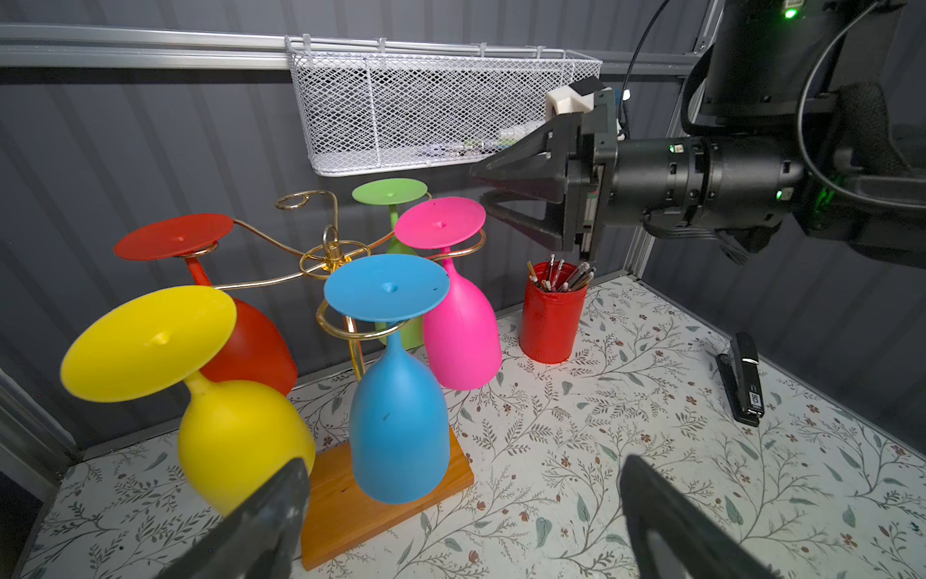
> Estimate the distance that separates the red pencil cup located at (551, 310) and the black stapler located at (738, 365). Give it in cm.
33.7 cm
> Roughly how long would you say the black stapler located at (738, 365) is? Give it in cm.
14.4 cm
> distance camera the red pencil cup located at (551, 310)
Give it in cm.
55.5 cm
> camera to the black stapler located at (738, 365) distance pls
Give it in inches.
22.1 in
